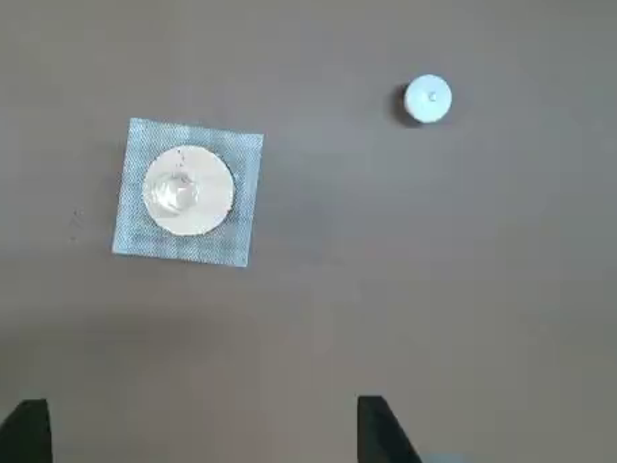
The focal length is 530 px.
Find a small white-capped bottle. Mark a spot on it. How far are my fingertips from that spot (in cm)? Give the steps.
Where the fingertips would meet: pixel (208, 401), depth: about 15.6 cm
Small white-capped bottle: pixel (426, 99), depth: about 57.7 cm
Forward = object depth - fingertip depth = 57.7 - 15.6 = 42.1 cm
Right of the fingertips: about 21.8 cm
Down from the fingertips: about -18.5 cm
Straight-line distance = sqrt(forward^2 + right^2 + down^2) = sqrt(42.1^2 + 21.8^2 + (-18.5)^2) = 50.9 cm
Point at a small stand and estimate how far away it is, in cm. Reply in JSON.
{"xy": [188, 190], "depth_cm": 48.0}
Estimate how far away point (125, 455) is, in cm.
62.2
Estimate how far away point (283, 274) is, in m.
0.614
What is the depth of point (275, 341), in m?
0.617
